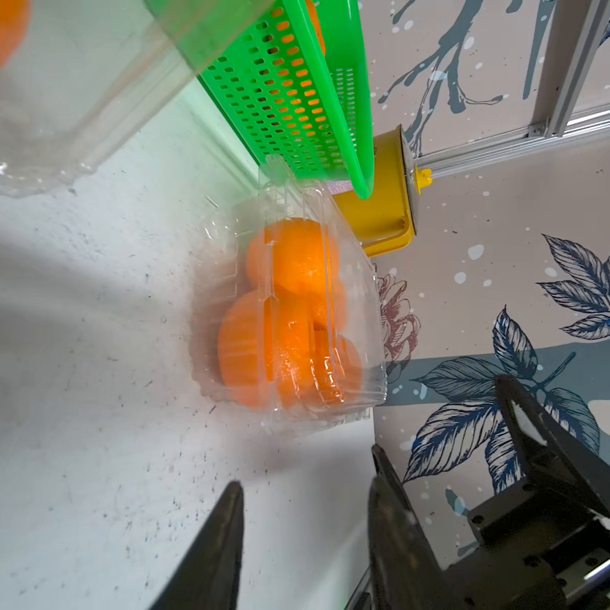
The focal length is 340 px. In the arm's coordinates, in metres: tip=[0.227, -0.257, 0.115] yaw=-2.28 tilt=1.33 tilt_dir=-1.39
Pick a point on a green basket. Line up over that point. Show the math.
Green basket: at (291, 96)
Where the gripper would land: (47, 480)
Gap right in the image ≈ 0.055 m
Gap up in the image ≈ 0.220 m
Image right, in the arm's axes = (cos(yaw), sin(yaw)) = (cos(-2.28), sin(-2.28)) = (-0.651, -0.759)
Image up, in the arm's axes = (-sin(yaw), cos(yaw)) = (0.759, -0.651)
Move = gap right * image right + gap up * image up = 0.055 * (-0.651, -0.759) + 0.220 * (0.759, -0.651) = (0.131, -0.185) m
New position = tip + move = (0.227, -0.257) + (0.131, -0.185) = (0.358, -0.442) m
Length of the move = sqrt(0.131^2 + (-0.185)^2) = 0.227 m
Lined up to begin with (within 0.02 m)? 0.227 >= 0.02, so no
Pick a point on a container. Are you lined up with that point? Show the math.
Container: at (287, 350)
Where the gripper would land: (47, 480)
Gap right in the image ≈ 0.087 m
Gap up in the image ≈ 0.061 m
Image right, in the arm's axes = (cos(yaw), sin(yaw)) = (cos(-2.28), sin(-2.28)) = (-0.651, -0.759)
Image up, in the arm's axes = (-sin(yaw), cos(yaw)) = (0.759, -0.651)
Move = gap right * image right + gap up * image up = 0.087 * (-0.651, -0.759) + 0.061 * (0.759, -0.651) = (-0.010, -0.106) m
New position = tip + move = (0.227, -0.257) + (-0.010, -0.106) = (0.217, -0.363) m
Length of the move = sqrt((-0.010)^2 + (-0.106)^2) = 0.106 m
Lined up (within 0.02 m)? 0.106 >= 0.02, so no
